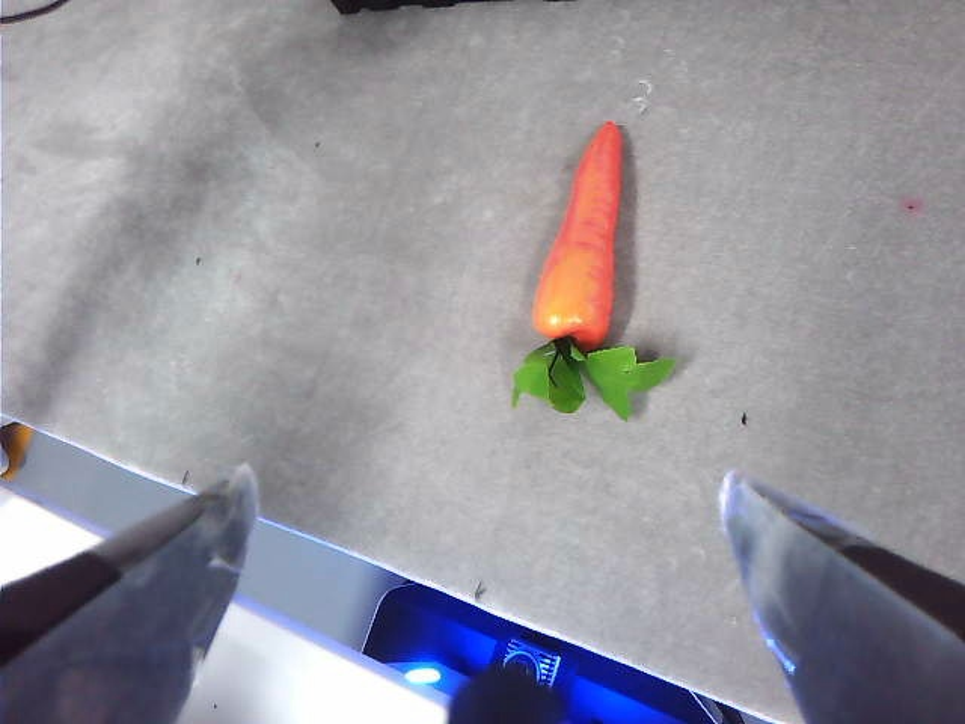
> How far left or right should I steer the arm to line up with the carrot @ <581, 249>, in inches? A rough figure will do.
2 inches right, more or less.
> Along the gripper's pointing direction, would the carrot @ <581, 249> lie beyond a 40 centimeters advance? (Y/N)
N
